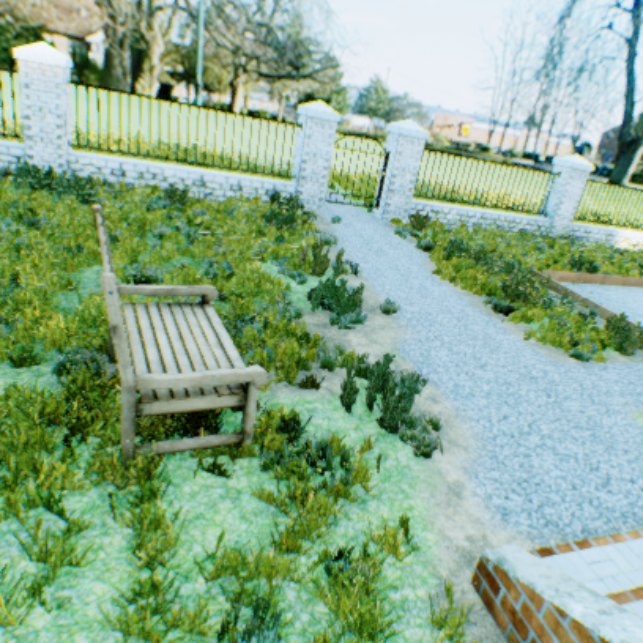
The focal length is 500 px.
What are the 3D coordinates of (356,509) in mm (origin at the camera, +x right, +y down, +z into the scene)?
(263, 1324, 3502)

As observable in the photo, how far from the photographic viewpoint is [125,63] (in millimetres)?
57969

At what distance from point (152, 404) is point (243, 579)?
4.16ft

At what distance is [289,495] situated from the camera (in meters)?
3.50

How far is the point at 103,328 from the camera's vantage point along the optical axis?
5213mm

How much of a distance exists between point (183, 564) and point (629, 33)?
7524cm

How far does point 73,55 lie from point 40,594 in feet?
215

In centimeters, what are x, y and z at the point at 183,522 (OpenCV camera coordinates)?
(-80, 119, 303)

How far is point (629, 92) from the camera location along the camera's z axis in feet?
197

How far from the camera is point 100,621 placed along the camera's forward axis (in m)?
2.55

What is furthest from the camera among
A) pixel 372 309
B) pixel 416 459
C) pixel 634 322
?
pixel 634 322

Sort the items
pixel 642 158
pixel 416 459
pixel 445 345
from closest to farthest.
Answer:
pixel 416 459 → pixel 445 345 → pixel 642 158

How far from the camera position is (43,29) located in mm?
53638

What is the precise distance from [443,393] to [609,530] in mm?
1965

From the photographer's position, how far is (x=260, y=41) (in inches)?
2390

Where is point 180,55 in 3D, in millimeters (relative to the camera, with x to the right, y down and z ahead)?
(-15561, -29898, 59219)

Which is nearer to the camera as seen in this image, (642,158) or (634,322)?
(634,322)

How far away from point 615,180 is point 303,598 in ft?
248

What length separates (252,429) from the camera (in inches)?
149

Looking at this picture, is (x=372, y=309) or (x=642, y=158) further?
(x=642, y=158)

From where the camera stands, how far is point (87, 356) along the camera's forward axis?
487 cm

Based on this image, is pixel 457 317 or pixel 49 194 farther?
pixel 49 194

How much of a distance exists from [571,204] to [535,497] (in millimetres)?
13389
